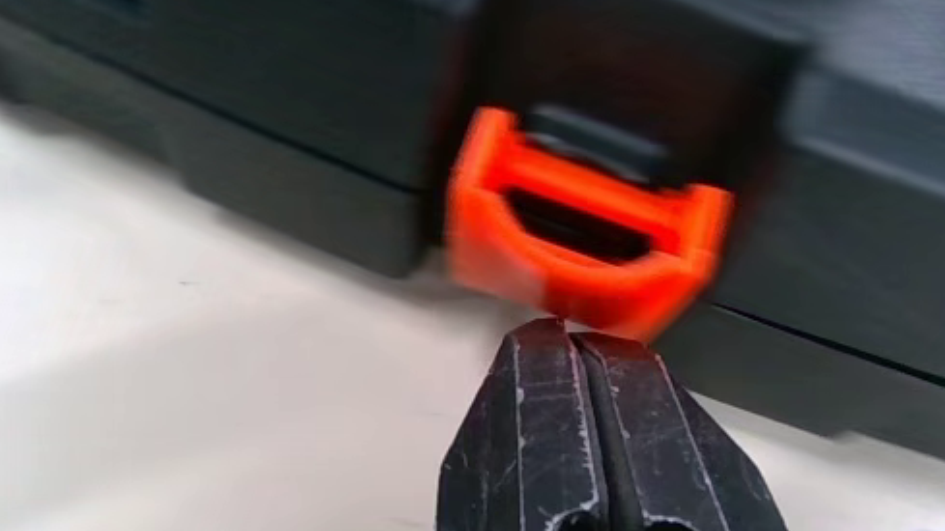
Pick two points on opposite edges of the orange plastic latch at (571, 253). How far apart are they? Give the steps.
True span ~ 1.8 cm
Edge pixels: (551, 311), (601, 173)
Span in pixels = sqrt((601 - 551)**2 + (311 - 173)**2) = 147 px
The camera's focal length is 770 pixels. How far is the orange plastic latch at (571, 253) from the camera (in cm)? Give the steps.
Depth = focal length * true span / span in pixels = 770 * 1.8 / 147 = 9.4 cm
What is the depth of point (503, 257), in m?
0.094
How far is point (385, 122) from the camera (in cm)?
9.0
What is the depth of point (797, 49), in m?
0.082
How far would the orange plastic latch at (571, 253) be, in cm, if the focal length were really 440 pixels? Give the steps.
Depth = focal length * true span / span in pixels = 440 * 1.8 / 147 = 5.4 cm
